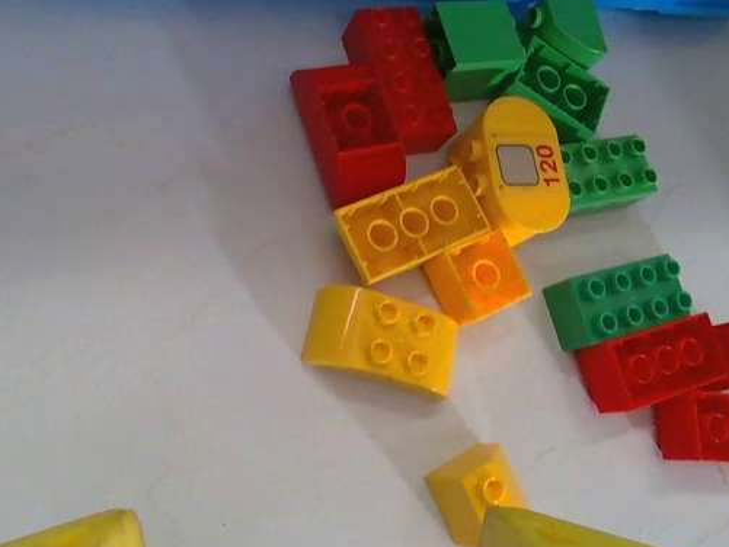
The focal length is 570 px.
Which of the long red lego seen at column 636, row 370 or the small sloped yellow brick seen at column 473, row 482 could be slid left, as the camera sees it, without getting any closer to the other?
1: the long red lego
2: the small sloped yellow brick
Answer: 2
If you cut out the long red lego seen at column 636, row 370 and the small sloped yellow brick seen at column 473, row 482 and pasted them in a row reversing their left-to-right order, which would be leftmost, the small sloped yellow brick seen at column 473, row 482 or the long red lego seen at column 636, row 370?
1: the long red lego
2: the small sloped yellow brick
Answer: 1
